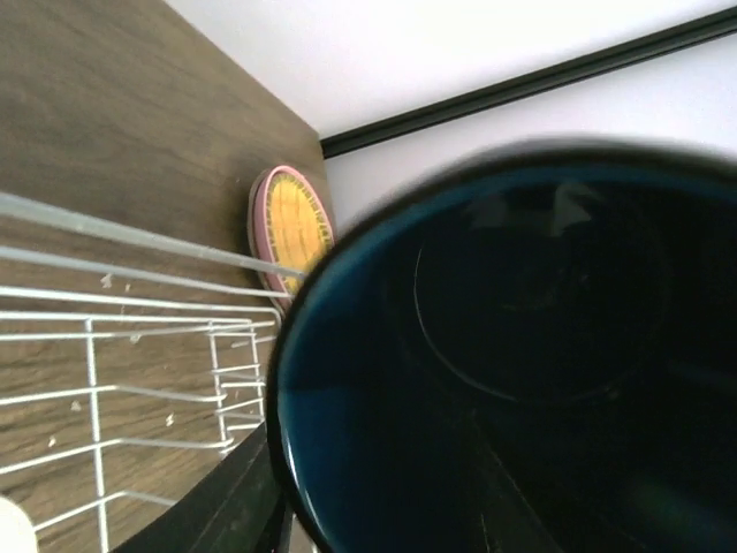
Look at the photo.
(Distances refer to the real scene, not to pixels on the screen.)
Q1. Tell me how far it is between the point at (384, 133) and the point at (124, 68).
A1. 512 mm

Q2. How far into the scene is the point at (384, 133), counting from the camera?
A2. 818 mm

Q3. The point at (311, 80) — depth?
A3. 641 mm

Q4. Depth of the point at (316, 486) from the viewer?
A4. 86 mm

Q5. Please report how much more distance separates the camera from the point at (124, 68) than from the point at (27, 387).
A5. 128 mm

